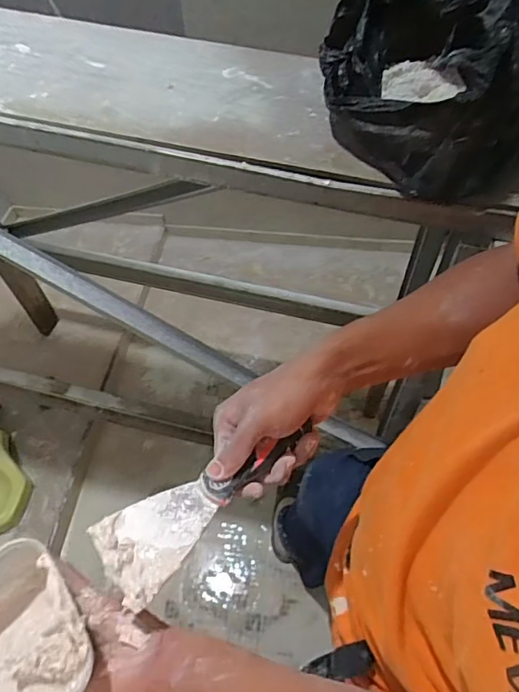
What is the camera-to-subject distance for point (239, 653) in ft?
1.32

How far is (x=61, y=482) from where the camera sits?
4.505 feet

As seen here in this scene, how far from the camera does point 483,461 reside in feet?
1.05

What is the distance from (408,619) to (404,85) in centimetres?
56.1

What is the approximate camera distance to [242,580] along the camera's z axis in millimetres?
1352

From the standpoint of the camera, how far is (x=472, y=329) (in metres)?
0.45

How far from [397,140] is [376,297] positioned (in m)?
1.44

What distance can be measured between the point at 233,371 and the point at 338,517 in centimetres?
29.1

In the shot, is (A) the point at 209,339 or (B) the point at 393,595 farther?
(A) the point at 209,339

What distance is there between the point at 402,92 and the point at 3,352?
1.44 m

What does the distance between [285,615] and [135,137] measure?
1184mm

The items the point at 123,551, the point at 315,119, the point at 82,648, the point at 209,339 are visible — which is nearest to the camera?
the point at 82,648

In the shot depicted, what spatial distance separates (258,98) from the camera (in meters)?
0.62

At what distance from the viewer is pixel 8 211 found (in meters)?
1.96

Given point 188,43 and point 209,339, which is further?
point 209,339

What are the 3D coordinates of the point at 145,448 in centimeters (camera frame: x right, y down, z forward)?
(-33.4, 29.9, 151.6)

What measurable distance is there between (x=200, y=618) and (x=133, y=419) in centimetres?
55.7

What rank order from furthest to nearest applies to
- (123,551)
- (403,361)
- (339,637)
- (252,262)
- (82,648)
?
1. (252,262)
2. (339,637)
3. (403,361)
4. (123,551)
5. (82,648)

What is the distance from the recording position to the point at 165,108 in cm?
60.2

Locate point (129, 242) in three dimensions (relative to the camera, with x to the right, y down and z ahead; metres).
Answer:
(-0.489, -0.391, 1.913)

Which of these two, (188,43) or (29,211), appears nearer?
(188,43)

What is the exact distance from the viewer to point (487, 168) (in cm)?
54.6

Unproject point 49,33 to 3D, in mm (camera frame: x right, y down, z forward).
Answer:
(-277, -414, 656)
